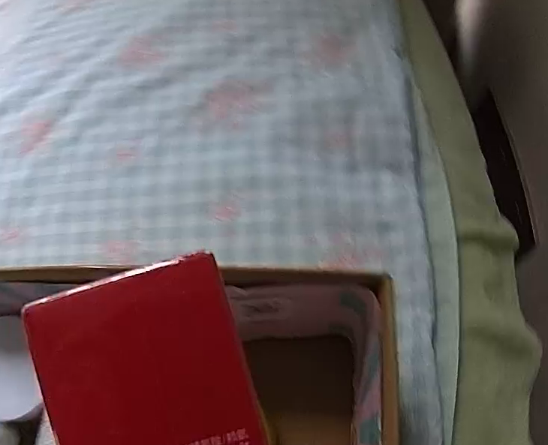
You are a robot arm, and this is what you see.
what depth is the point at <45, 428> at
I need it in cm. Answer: Roughly 22.7 cm.
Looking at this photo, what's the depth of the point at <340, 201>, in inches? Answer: Approximately 12.8 in.
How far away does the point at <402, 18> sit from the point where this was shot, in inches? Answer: Estimated at 16.2 in.
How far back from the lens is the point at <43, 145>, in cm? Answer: Estimated at 36.1 cm.
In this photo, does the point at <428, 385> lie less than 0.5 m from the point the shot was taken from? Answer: yes
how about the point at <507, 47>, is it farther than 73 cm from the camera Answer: no
